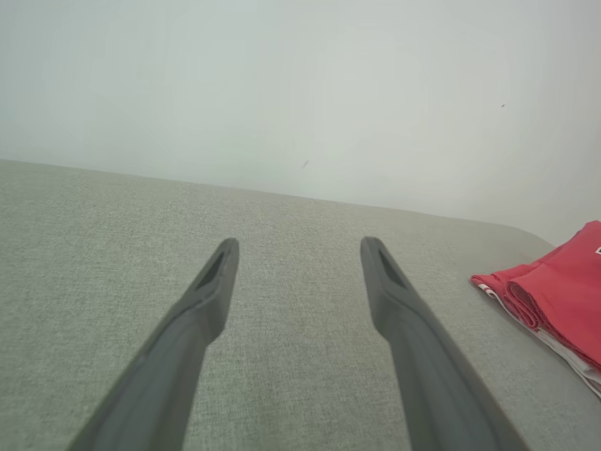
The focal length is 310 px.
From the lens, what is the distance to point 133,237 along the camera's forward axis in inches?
8.94

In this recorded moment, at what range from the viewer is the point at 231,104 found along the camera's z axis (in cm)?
47.6

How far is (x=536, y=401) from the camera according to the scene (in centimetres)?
20.1

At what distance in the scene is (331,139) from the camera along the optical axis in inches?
21.65

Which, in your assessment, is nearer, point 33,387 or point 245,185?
point 33,387

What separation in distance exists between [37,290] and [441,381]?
20.8cm

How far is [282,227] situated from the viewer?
30.4 centimetres

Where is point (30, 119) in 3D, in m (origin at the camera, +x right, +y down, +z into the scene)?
(-0.382, -0.150, 0.411)

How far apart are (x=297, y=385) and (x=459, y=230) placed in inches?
16.03

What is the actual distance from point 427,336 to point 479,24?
635 mm

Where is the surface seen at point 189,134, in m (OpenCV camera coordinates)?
(-0.176, -0.144, 0.482)

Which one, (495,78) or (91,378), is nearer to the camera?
(91,378)

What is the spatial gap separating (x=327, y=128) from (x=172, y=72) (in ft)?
0.85

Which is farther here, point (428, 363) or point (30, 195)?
point (30, 195)

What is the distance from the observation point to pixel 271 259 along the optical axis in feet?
0.82

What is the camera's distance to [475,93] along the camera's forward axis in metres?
0.57

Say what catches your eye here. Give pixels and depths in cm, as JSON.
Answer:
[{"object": "garment", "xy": [585, 301], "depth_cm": 27.1}]

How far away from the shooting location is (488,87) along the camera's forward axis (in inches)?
22.57
